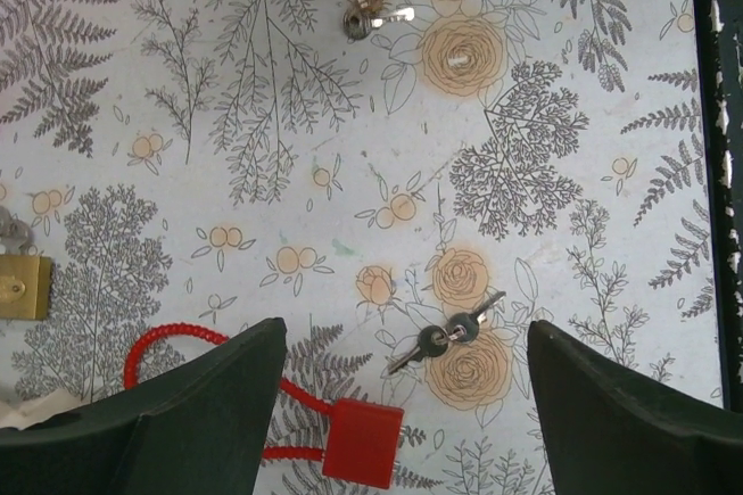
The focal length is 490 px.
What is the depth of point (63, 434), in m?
0.06
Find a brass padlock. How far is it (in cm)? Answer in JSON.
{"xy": [8, 275], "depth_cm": 23.4}
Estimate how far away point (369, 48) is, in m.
0.23
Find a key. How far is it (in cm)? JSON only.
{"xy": [430, 347], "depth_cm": 22.7}
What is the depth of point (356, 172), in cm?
23.4
